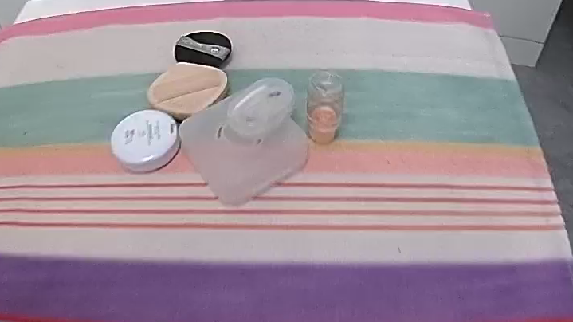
Thinking about the actual objects, which is larger, the white round tin at pixel column 142, row 139 or the cap at pixel column 245, row 150?
(A) the white round tin (B) the cap
Answer:
(B) the cap
In which horizontal direction must the white round tin at pixel column 142, row 139 be translated to be centred in the frame?
(A) right (B) left
Answer:
(A) right
On the screen, to get to the cap at pixel column 245, row 150, which vertical direction does the striped cloth at pixel column 226, row 288 need to take?
(A) up (B) down
Answer:
(A) up
What camera-frame translation would place the white round tin at pixel column 142, row 139 exactly where the black round compact at pixel column 203, row 47 is (left/right, up/down, forward/back)?
(A) 0.04 m left; 0.09 m up; 0.05 m forward (B) 0.04 m right; 0.09 m down; 0.05 m forward (C) 0.04 m left; 0.09 m down; 0.05 m forward (D) 0.04 m right; 0.09 m up; 0.05 m forward
Answer:
(D) 0.04 m right; 0.09 m up; 0.05 m forward
Using the striped cloth at pixel column 226, row 288 as the anchor, which vertical direction in the image is the tan oval puff? Select up or down.
(A) down (B) up
Answer:
(B) up
